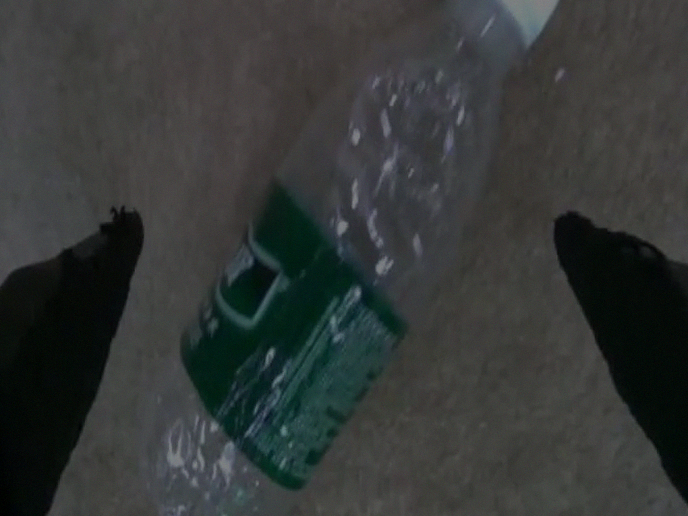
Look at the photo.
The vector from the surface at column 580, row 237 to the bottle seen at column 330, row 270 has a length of 6.9 centimetres.
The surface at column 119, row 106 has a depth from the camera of 20.3 centimetres.
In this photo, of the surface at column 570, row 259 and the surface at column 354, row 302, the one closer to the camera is the surface at column 570, row 259.
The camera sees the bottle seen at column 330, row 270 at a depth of 15.4 centimetres.
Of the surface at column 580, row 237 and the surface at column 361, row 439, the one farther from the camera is the surface at column 361, row 439.
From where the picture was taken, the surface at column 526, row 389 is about 21.6 centimetres away.
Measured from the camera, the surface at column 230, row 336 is 16.2 centimetres away.
